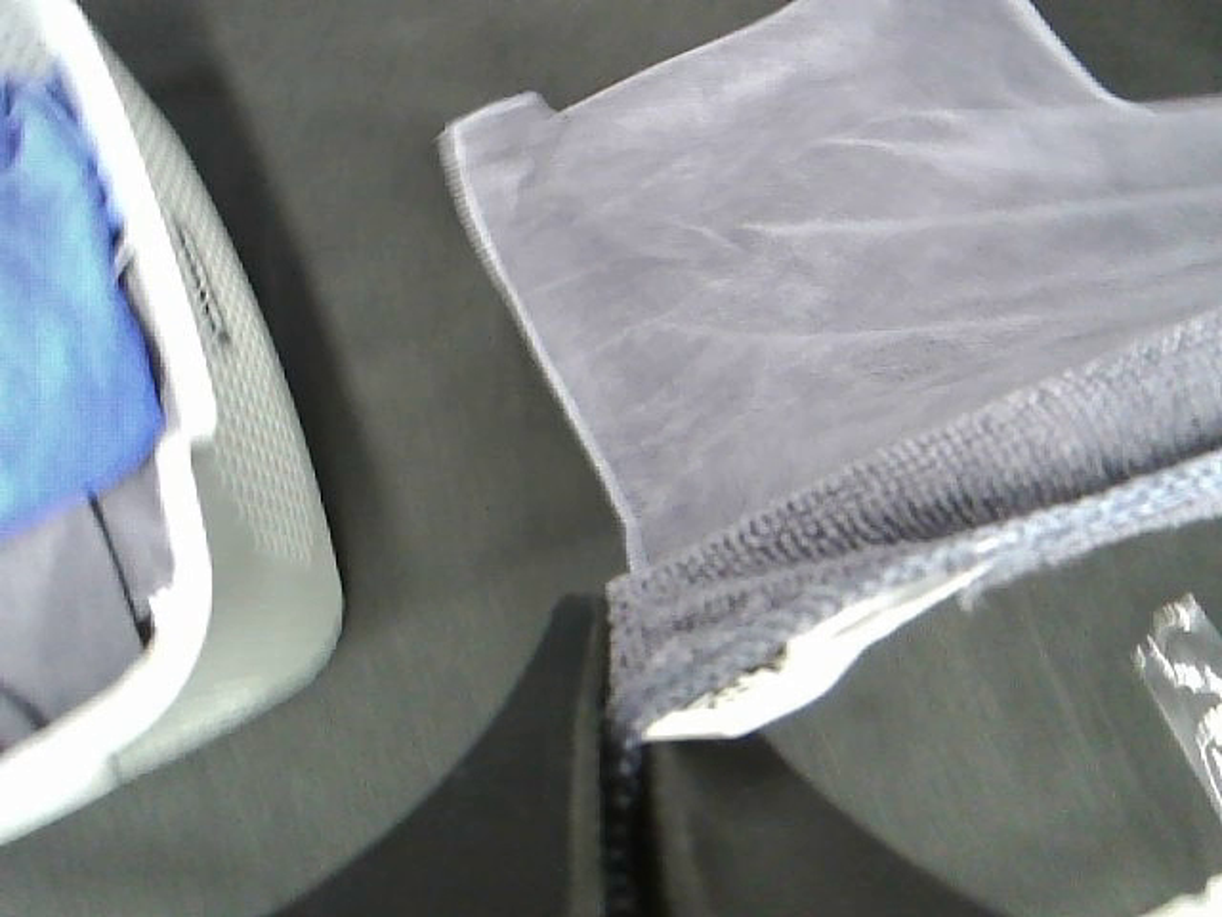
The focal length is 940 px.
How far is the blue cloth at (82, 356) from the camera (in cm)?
44.2
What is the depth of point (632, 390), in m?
0.486
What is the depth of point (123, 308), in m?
0.421
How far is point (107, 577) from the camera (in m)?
0.417
